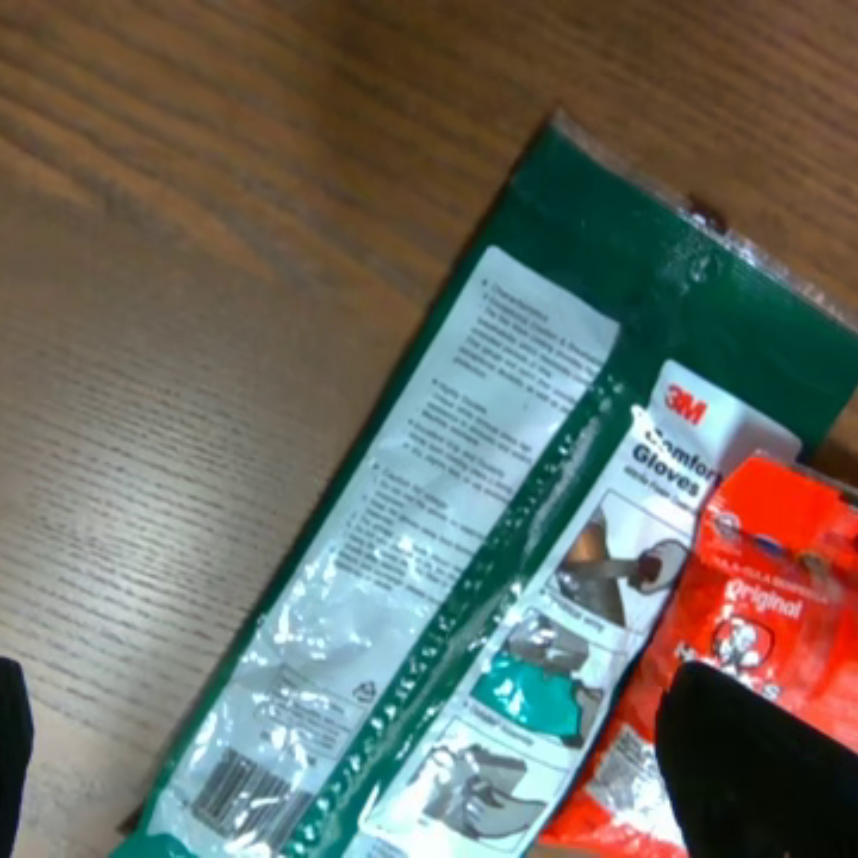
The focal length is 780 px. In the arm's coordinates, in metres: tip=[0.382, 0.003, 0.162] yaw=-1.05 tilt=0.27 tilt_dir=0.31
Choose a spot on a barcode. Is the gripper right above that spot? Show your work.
Barcode: at (246, 806)
Going straight down, the gripper lands at: (307, 433)
Error right in the image ≈ -0.022 m
Error up in the image ≈ -0.136 m
Image right, in the arm's axes = (cos(yaw), sin(yaw)) = (cos(-1.05), sin(-1.05)) = (0.498, -0.867)
Image up, in the arm's axes = (-sin(yaw), cos(yaw)) = (0.867, 0.498)
Move = error right * image right + error up * image up = -0.022 * (0.498, -0.867) + (-0.136) * (0.867, 0.498) = (-0.129, -0.049) m
Goal = tip + move = (0.382, 0.003) + (-0.129, -0.049) = (0.253, -0.046) m
Distance to move = sqrt((-0.129)^2 + (-0.049)^2) = 0.138 m
Lined up (within 0.02 m)? 0.138 >= 0.02, so no
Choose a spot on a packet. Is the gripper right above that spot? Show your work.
Packet: at (623, 358)
Going straight down, the gripper lands at: (307, 433)
Error right in the image ≈ 0.102 m
Error up in the image ≈ 0.028 m
Image right, in the arm's axes = (cos(yaw), sin(yaw)) = (cos(-1.05), sin(-1.05)) = (0.498, -0.867)
Image up, in the arm's axes = (-sin(yaw), cos(yaw)) = (0.867, 0.498)
Move = error right * image right + error up * image up = 0.102 * (0.498, -0.867) + 0.028 * (0.867, 0.498) = (0.075, -0.074) m
Goal = tip + move = (0.382, 0.003) + (0.075, -0.074) = (0.457, -0.071) m
Distance to move = sqrt(0.075^2 + (-0.074)^2) = 0.105 m
Lined up (within 0.02 m)? 0.105 >= 0.02, so no
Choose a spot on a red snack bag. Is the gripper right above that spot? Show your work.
Red snack bag: at (835, 604)
Going straight down, the gripper lands at: (307, 433)
Error right in the image ≈ 0.171 m
Error up in the image ≈ -0.050 m
Image right, in the arm's axes = (cos(yaw), sin(yaw)) = (cos(-1.05), sin(-1.05)) = (0.498, -0.867)
Image up, in the arm's axes = (-sin(yaw), cos(yaw)) = (0.867, 0.498)
Move = error right * image right + error up * image up = 0.171 * (0.498, -0.867) + (-0.050) * (0.867, 0.498) = (0.042, -0.173) m
Goal = tip + move = (0.382, 0.003) + (0.042, -0.173) = (0.424, -0.170) m
Distance to move = sqrt(0.042^2 + (-0.173)^2) = 0.178 m
Lined up (within 0.02 m)? 0.178 >= 0.02, so no
